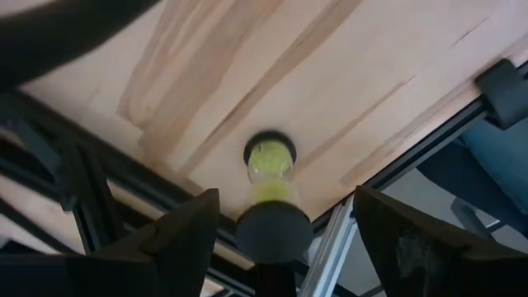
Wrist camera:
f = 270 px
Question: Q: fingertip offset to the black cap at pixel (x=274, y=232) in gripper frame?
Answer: Left: 0.5 cm; down: 4.2 cm; forward: 3.3 cm.

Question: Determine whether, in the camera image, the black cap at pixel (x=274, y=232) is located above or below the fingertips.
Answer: Below.

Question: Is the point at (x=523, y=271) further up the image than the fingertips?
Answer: No.

